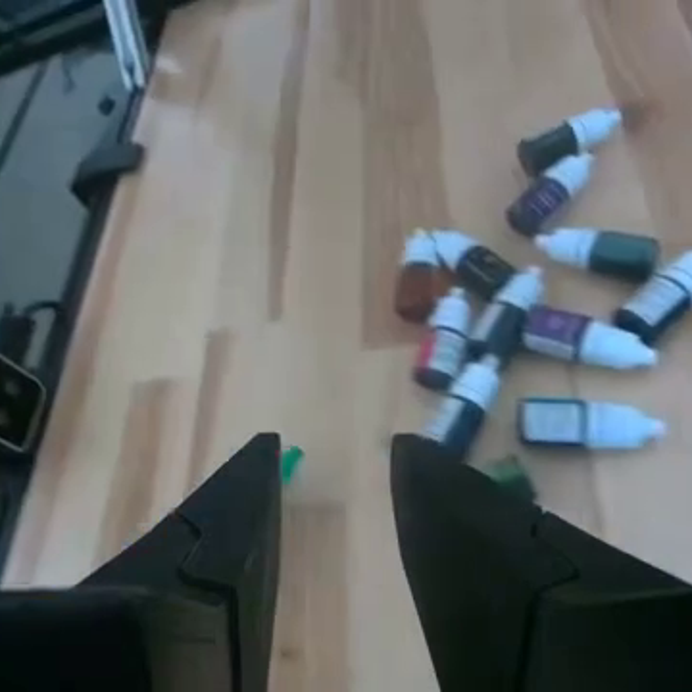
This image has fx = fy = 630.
The cap seen at (568,243) lies ahead of the gripper tips, along the gripper axis, by 6.8 in.
Only counting the approach direction, the bottle seen at (679,285) is forward of the fingertip plane by 5.4 in.
Centering the tool tip on the cap seen at (568,243) calls for a sideways translation of 4.5 in to the right.
The horizontal offset in the image from the tool tip to the bottle seen at (679,285) is 5.7 in to the right.
